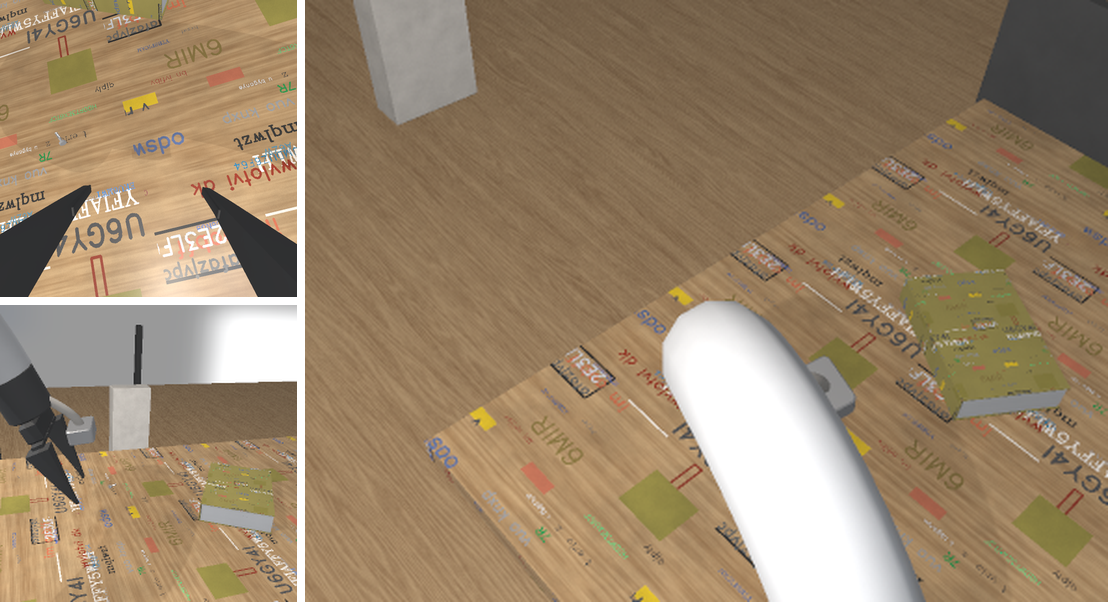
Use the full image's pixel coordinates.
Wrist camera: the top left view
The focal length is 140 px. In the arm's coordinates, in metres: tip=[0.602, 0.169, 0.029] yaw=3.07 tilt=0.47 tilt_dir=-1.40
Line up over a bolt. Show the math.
Bolt: pixel (62, 141)
Where the gripper would land: (152, 184)
Gap right in the picture ~ -0.099 m
Gap up in the picture ~ 0.044 m
Picture right, in the arm's axes = (cos(yaw), sin(yaw)) = (cos(3.07), sin(3.07)) = (-0.997, 0.072)
Picture up, in the arm's axes = (-sin(yaw), cos(yaw)) = (-0.072, -0.997)
Move = gap right * picture right + gap up * picture up = -0.099 * (-0.997, 0.072) + 0.044 * (-0.072, -0.997) = (0.096, -0.051) m
Goal = tip + move = (0.602, 0.169) + (0.096, -0.051) = (0.698, 0.118) m
Length of the move = sqrt(0.096**2 + (-0.051)**2) = 0.109 m
Already lined up (within 0.02 m)? 0.109 >= 0.02, so no
